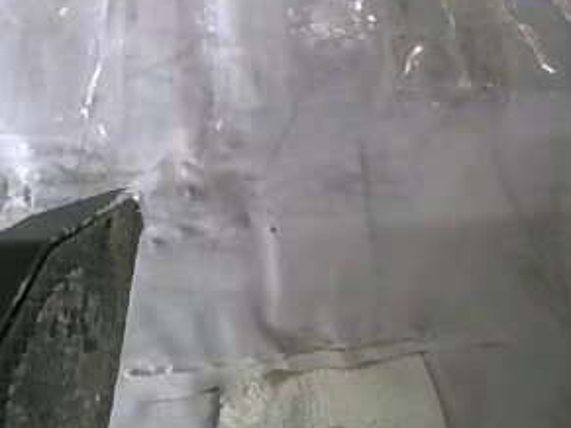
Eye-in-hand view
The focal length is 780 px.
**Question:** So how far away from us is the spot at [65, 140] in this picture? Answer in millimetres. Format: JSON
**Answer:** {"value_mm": 128}

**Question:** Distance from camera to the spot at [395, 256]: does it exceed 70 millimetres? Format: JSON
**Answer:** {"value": true}

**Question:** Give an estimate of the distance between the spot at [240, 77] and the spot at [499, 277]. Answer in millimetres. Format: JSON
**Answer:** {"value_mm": 56}

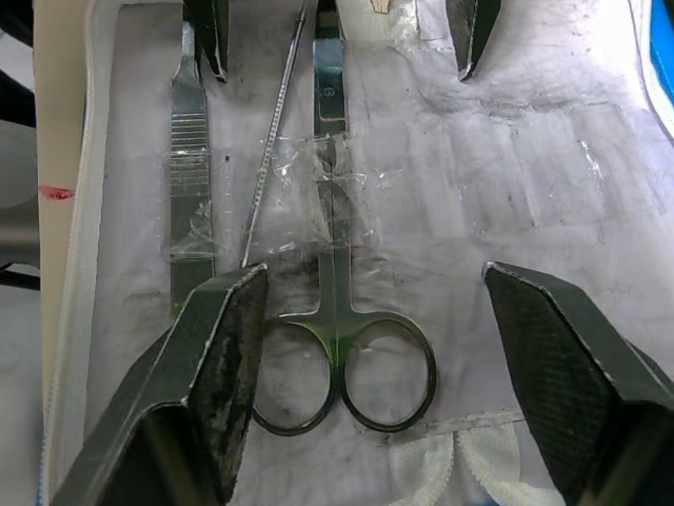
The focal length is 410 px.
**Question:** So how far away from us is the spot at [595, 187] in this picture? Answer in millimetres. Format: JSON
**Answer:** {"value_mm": 119}

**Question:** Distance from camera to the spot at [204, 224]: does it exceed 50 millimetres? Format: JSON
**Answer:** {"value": true}

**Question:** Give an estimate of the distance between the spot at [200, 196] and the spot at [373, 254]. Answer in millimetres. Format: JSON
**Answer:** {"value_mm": 49}

